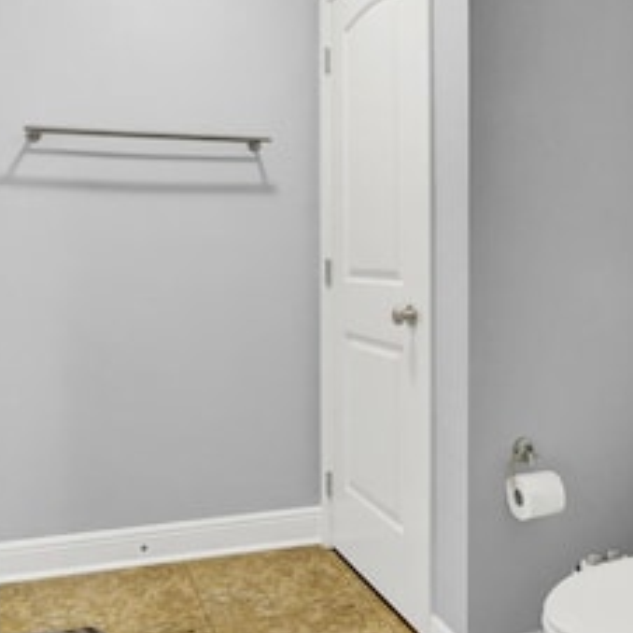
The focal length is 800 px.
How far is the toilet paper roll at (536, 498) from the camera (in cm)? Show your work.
Opposite edges: (505, 495), (566, 495)
True size ≈ 14.8 cm
Size in the image = 566 - 505 = 61 px
Distance from the camera = focal length · true size / size in the image = 800 · 14.8 / 61 = 194.1 cm
